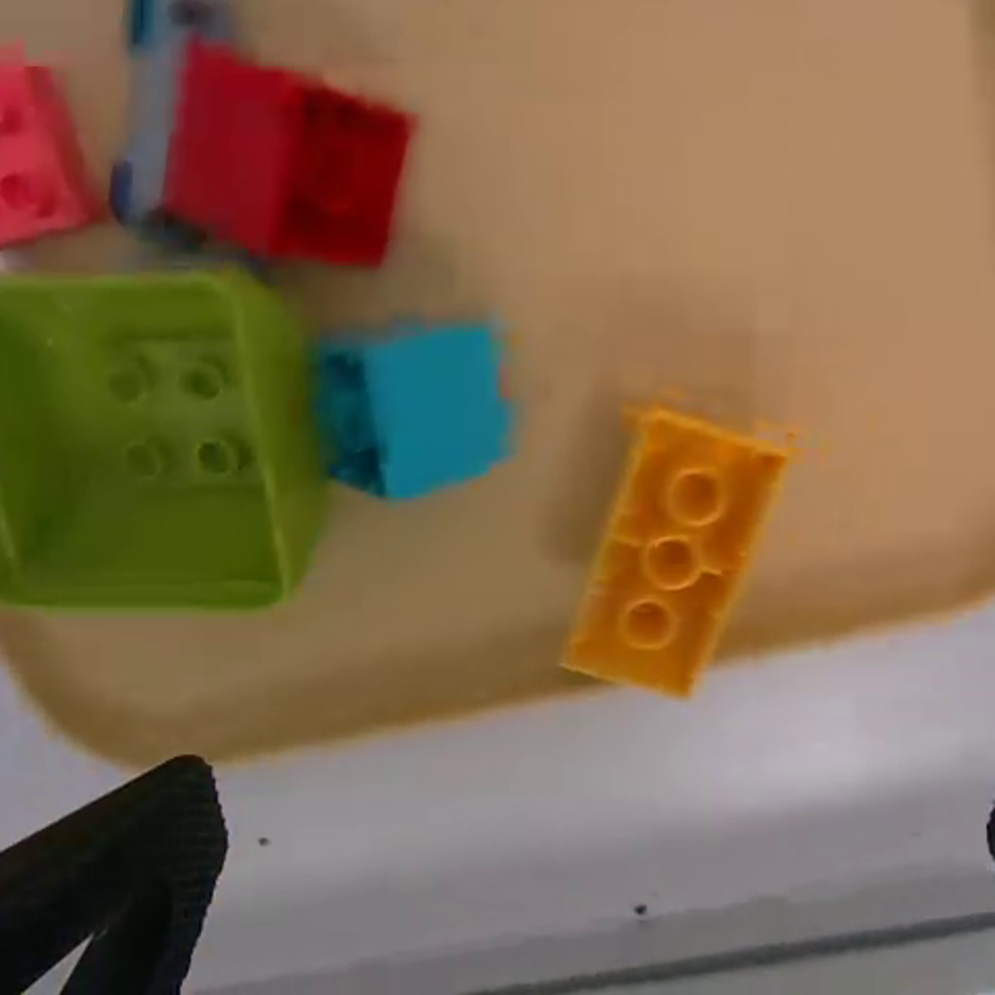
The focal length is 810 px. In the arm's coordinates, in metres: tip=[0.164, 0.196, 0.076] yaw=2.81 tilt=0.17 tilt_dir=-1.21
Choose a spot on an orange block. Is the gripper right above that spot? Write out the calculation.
Orange block: pixel (678, 546)
Spot straight below the gripper: (651, 536)
Error right in the image ≈ 0.006 m
Error up in the image ≈ -0.002 m
Image right, in the arm's axes = (cos(yaw), sin(yaw)) = (cos(2.81), sin(2.81)) = (-0.946, 0.326)
Image up, in the arm's axes = (-sin(yaw), cos(yaw)) = (-0.326, -0.946)
Move = error right × image right + error up × image up = 0.006 × (-0.946, 0.326) + (-0.002) × (-0.326, -0.946) = (-0.005, 0.004) m
Goal = tip + move = (0.164, 0.196) + (-0.005, 0.004) = (0.159, 0.200) m
Length of the move = √((-0.005)² + 0.004²) = 0.006 m
Lined up (within 0.02 m)? 0.006 < 0.02, so yes
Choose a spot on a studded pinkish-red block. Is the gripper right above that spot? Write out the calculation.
Studded pinkish-red block: pixel (1, 162)
Spot straight below the gripper: (651, 536)
Error right in the image ≈ -0.132 m
Error up in the image ≈ 0.077 m
Image right, in the arm's axes = (cos(yaw), sin(yaw)) = (cos(2.81), sin(2.81)) = (-0.946, 0.326)
Image up, in the arm's axes = (-sin(yaw), cos(yaw)) = (-0.326, -0.946)
Move = error right × image right + error up × image up = -0.132 × (-0.946, 0.326) + 0.077 × (-0.326, -0.946) = (0.100, -0.116) m
Goal = tip + move = (0.164, 0.196) + (0.100, -0.116) = (0.264, 0.080) m
Length of the move = √(0.100² + (-0.116)²) = 0.153 m
Lined up (within 0.02 m)? 0.153 ≥ 0.02, so no
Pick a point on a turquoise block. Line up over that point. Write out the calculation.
Turquoise block: pixel (421, 409)
Spot straight below the gripper: (651, 536)
Error right in the image ≈ -0.047 m
Error up in the image ≈ 0.028 m
Image right, in the arm's axes = (cos(yaw), sin(yaw)) = (cos(2.81), sin(2.81)) = (-0.946, 0.326)
Image up, in the arm's axes = (-sin(yaw), cos(yaw)) = (-0.326, -0.946)
Move = error right × image right + error up × image up = -0.047 × (-0.946, 0.326) + 0.028 × (-0.326, -0.946) = (0.035, -0.042) m
Goal = tip + move = (0.164, 0.196) + (0.035, -0.042) = (0.199, 0.154) m
Length of the move = √(0.035² + (-0.042)²) = 0.055 m
Lined up to begin with (within 0.02 m)? 0.055 ≥ 0.02, so no
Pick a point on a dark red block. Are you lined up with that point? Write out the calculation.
Dark red block: pixel (285, 162)
Spot straight below the gripper: (651, 536)
Error right in the image ≈ -0.067 m
Error up in the image ≈ 0.075 m
Image right, in the arm's axes = (cos(yaw), sin(yaw)) = (cos(2.81), sin(2.81)) = (-0.946, 0.326)
Image up, in the arm's axes = (-sin(yaw), cos(yaw)) = (-0.326, -0.946)
Move = error right × image right + error up × image up = -0.067 × (-0.946, 0.326) + 0.075 × (-0.326, -0.946) = (0.039, -0.093) m
Goal = tip + move = (0.164, 0.196) + (0.039, -0.093) = (0.203, 0.103) m
Length of the move = √(0.039² + (-0.093)²) = 0.101 m
Lined up (within 0.02 m)? 0.101 ≥ 0.02, so no
